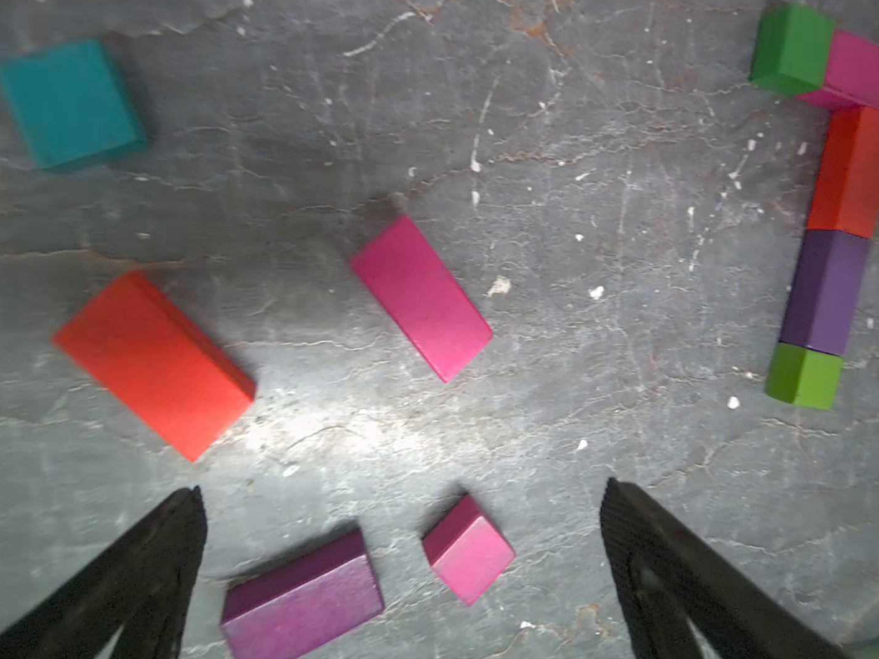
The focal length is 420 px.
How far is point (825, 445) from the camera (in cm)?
25.4
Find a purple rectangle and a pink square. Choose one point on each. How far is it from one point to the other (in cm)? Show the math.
Purple rectangle: at (303, 599), depth ~ 16.5 cm
Pink square: at (468, 551), depth ~ 18.1 cm
Difference across the image ~ 6.8 cm
Depth difference = 18.1 - 16.5 = 1.6 cm
Total distance = sqrt(difference across the image**2 + depth difference**2) = sqrt(6.8**2 + 1.6**2) = 7.0 cm
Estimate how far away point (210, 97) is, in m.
0.150
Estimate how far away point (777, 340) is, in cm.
23.4
